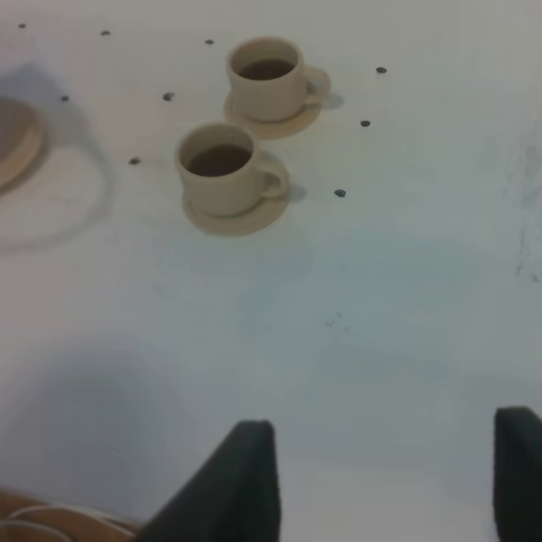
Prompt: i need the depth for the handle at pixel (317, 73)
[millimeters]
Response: The depth is 522 mm.

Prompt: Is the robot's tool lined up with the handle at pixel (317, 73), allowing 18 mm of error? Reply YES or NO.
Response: NO

